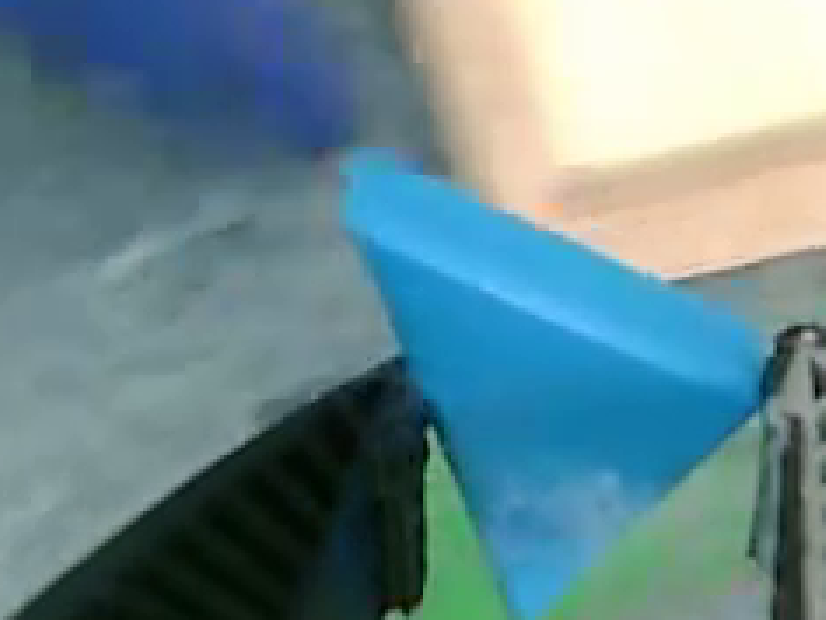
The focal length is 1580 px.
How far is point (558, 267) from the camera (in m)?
0.116
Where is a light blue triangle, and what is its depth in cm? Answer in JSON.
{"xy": [586, 383], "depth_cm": 11.9}
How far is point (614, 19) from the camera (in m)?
0.167
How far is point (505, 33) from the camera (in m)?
0.162
